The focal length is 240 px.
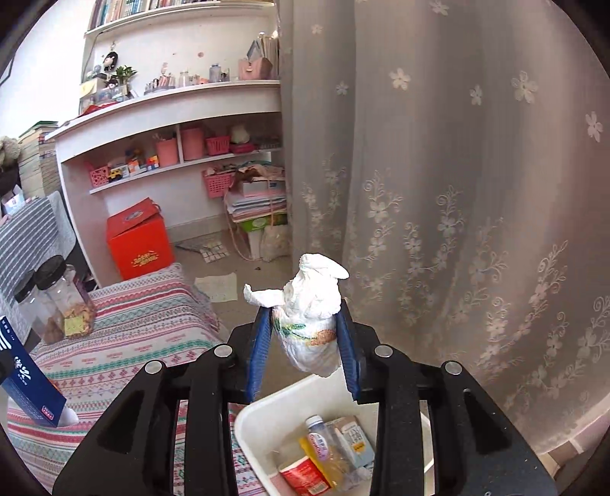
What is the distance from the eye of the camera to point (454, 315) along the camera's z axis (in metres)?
0.30

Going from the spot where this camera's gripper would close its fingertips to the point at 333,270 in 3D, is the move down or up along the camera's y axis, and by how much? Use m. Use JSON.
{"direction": "up", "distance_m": 0.027}

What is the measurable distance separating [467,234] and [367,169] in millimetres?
205

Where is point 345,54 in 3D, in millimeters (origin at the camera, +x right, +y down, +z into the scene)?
(95, -462, 410)

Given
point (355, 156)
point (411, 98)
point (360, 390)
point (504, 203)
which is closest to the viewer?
point (360, 390)

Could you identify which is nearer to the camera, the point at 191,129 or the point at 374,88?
the point at 374,88

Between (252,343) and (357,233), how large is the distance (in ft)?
1.33

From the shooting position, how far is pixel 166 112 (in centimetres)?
57.1

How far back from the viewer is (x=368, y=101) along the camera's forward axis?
0.34 metres

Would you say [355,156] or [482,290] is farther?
[355,156]

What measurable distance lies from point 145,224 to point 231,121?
23.64 inches

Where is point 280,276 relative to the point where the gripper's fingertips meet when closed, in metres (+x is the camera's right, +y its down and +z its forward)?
(-0.100, 0.072, 0.804)

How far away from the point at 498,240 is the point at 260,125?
42.04 inches

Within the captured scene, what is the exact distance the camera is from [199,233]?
122.4 cm

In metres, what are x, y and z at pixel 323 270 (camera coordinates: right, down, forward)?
(0.008, 0.010, 0.108)

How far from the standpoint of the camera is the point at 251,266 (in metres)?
1.00

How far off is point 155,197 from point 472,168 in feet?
4.22

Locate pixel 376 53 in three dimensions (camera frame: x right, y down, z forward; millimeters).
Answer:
(119, -330, 280)

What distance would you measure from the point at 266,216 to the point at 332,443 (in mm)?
803

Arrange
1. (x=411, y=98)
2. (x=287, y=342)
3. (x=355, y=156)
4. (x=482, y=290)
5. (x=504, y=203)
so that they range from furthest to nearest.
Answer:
(x=355, y=156)
(x=411, y=98)
(x=482, y=290)
(x=504, y=203)
(x=287, y=342)

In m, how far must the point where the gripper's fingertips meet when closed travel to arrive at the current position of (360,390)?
0.07

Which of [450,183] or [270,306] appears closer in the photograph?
[270,306]

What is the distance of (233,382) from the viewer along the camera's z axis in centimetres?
6.4

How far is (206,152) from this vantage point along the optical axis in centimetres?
95.3

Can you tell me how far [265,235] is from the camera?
3.110 feet

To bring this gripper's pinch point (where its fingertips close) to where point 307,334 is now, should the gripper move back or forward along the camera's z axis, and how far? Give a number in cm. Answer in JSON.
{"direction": "back", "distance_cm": 2.8}

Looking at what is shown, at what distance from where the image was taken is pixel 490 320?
0.23m
